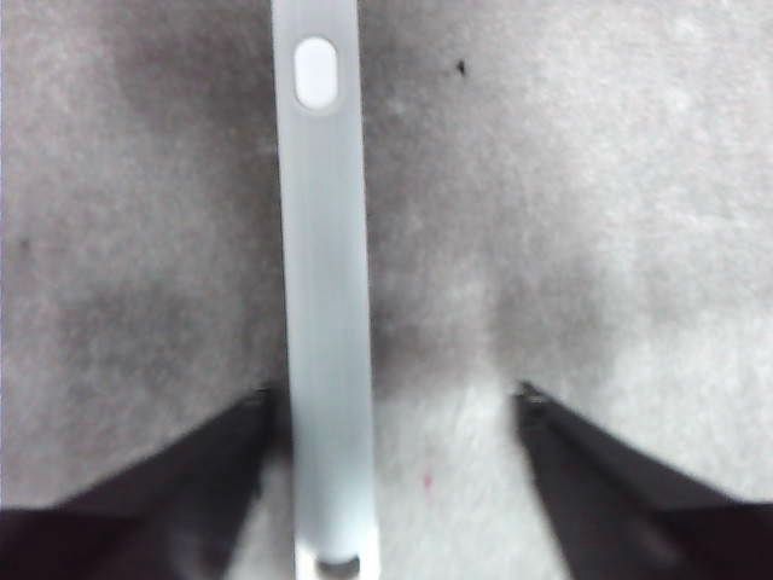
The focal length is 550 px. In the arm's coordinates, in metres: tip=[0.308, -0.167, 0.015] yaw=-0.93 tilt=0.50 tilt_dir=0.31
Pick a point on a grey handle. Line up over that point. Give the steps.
Grey handle: at (323, 303)
Where the gripper would land: (391, 399)
Offset right in the picture ≈ -0.018 m
Offset up in the picture ≈ 0.023 m
Picture right, in the arm's axes = (cos(yaw), sin(yaw)) = (cos(-0.93), sin(-0.93)) = (0.598, -0.802)
Picture up, in the arm's axes = (-sin(yaw), cos(yaw)) = (0.802, 0.598)
Move = offset right × picture right + offset up × picture up = -0.018 × (0.598, -0.802) + 0.023 × (0.802, 0.598) = (0.008, 0.028) m
Goal = tip + move = (0.308, -0.167) + (0.008, 0.028) = (0.316, -0.139) m
Distance to move = √(0.008² + 0.028²) = 0.029 m
Lined up before moving (within 0.02 m)? 0.029 ≥ 0.02, so no
